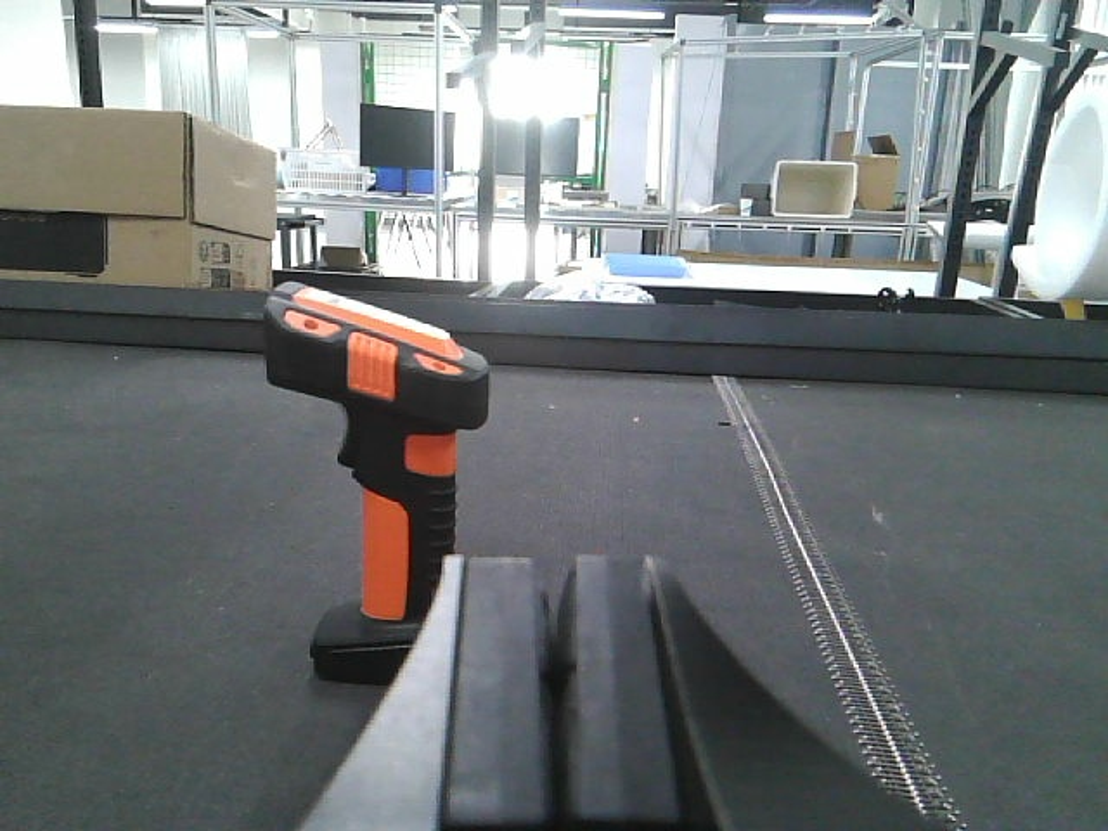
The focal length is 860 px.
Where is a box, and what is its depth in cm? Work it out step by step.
Position in the image: (122, 163)
Opposite edges: (132, 214), (144, 111)
Size in the image = √((144 - 132)² + (214 - 111)²) = 104 px
Actual size ≈ 12.7 cm
Distance = focal length · actual size / size in the image = 860 · 12.7 / 104 = 105.0 cm
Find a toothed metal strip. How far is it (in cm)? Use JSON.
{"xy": [894, 753], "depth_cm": 37.7}
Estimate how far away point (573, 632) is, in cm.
9.7
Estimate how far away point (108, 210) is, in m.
1.090
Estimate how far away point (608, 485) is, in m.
0.681
